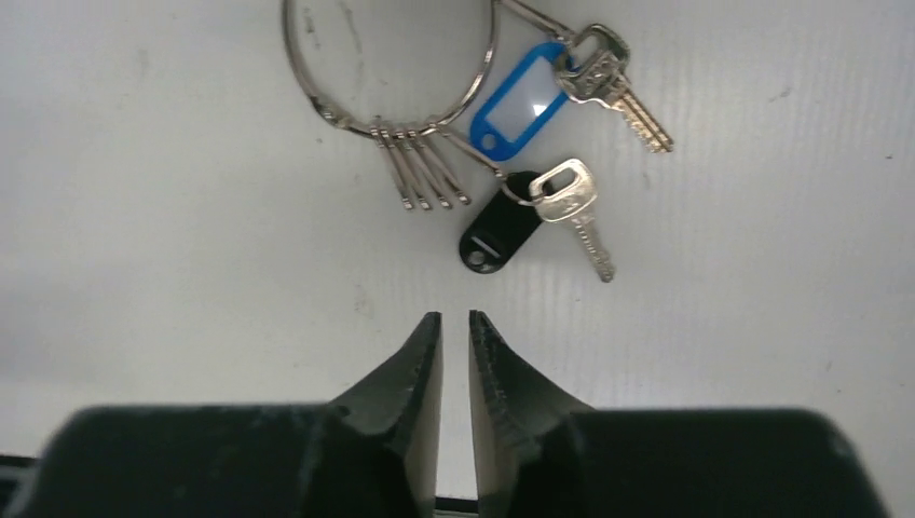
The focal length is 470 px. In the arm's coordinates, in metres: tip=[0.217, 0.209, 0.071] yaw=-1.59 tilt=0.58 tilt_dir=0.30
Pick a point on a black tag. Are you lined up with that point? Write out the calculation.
Black tag: at (499, 237)
Spot straight below the gripper: (479, 265)
Gap right in the picture ≈ 0.008 m
Gap up in the picture ≈ 0.013 m
Picture right, in the arm's axes = (cos(yaw), sin(yaw)) = (cos(-1.59), sin(-1.59)) = (-0.019, -1.000)
Picture up, in the arm's axes = (-sin(yaw), cos(yaw)) = (1.000, -0.019)
Move = gap right * picture right + gap up * picture up = 0.008 * (-0.019, -1.000) + 0.013 * (1.000, -0.019) = (0.013, -0.008) m
Target = tip + move = (0.217, 0.209) + (0.013, -0.008) = (0.230, 0.201) m
Distance to move = sqrt(0.013^2 + (-0.008)^2) = 0.015 m
Lined up (within 0.02 m)? 0.015 < 0.02, so yes
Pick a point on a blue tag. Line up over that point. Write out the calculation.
Blue tag: at (521, 104)
Spot straight below the gripper: (479, 265)
Gap right in the picture ≈ 0.015 m
Gap up in the picture ≈ 0.065 m
Picture right, in the arm's axes = (cos(yaw), sin(yaw)) = (cos(-1.59), sin(-1.59)) = (-0.019, -1.000)
Picture up, in the arm's axes = (-sin(yaw), cos(yaw)) = (1.000, -0.019)
Move = gap right * picture right + gap up * picture up = 0.015 * (-0.019, -1.000) + 0.065 * (1.000, -0.019) = (0.065, -0.016) m
Target = tip + move = (0.217, 0.209) + (0.065, -0.016) = (0.282, 0.193) m
Distance to move = sqrt(0.065^2 + (-0.016)^2) = 0.067 m
Lined up to begin with (within 0.02 m)? 0.067 >= 0.02, so no
